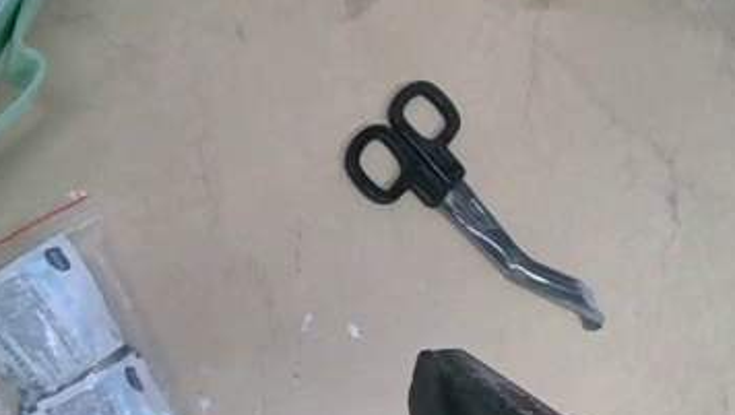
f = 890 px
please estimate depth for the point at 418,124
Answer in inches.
around 16.1 in
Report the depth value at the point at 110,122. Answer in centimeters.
around 34.6 cm
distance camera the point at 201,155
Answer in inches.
around 14.2 in
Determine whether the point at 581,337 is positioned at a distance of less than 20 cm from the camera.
nope
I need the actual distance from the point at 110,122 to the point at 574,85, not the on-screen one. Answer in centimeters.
around 23.0 cm
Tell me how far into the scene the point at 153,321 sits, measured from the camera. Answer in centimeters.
around 34.1 cm
